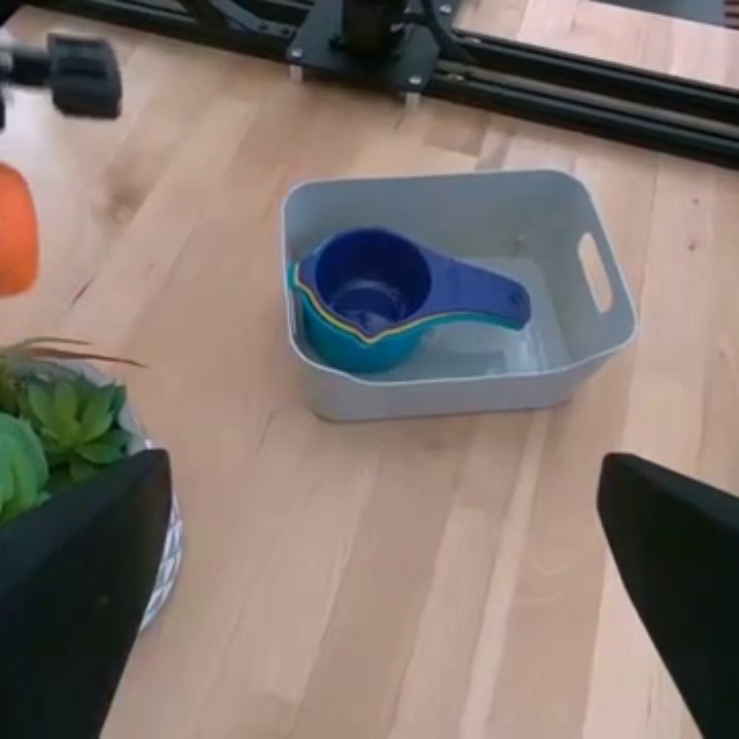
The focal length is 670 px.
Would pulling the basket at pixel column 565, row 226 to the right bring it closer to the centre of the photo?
no

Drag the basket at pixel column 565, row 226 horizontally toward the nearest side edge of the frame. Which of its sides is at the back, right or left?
left

